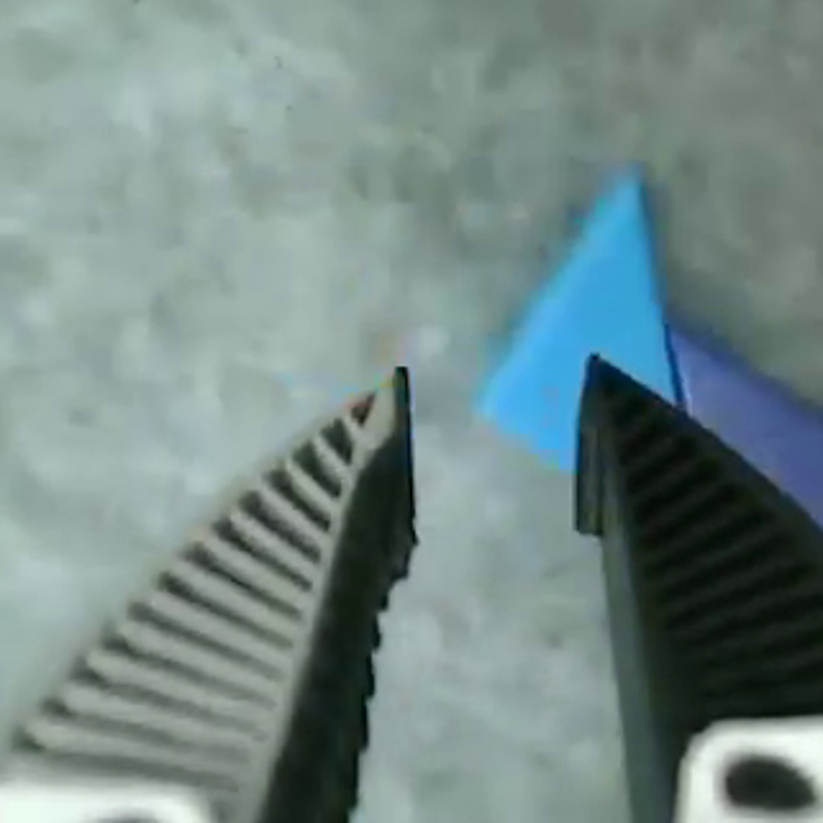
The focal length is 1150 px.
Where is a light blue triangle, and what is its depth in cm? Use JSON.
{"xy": [598, 303], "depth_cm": 14.5}
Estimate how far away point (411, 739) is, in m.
0.164
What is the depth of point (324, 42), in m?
0.143
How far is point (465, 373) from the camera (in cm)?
15.2
